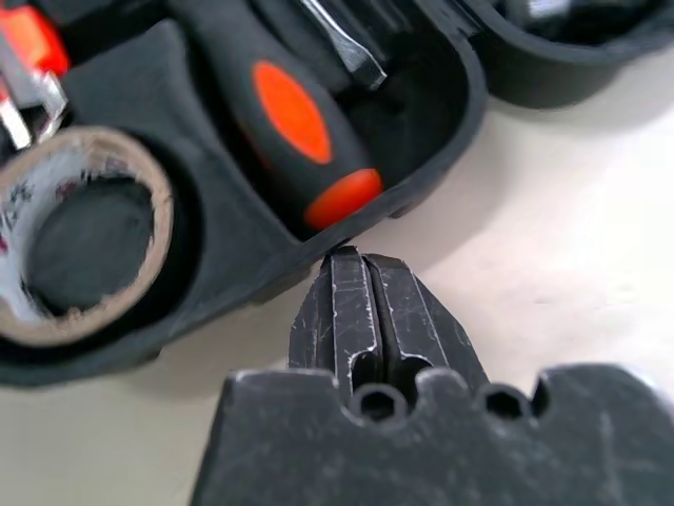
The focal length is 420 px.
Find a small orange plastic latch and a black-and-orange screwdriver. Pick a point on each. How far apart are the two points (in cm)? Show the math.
Small orange plastic latch: at (34, 37), depth ≈ 11.9 cm
Black-and-orange screwdriver: at (296, 127), depth ≈ 10.8 cm
Offset across the image ≈ 8.1 cm
Depth offset = 11.9 − 10.8 = 1.1 cm
Distance = √(offset across the image² + depth offset²) = √(8.1² + 1.1²) = 8.2 cm
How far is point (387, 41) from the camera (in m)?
0.123
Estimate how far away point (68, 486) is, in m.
0.112
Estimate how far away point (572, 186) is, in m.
0.124
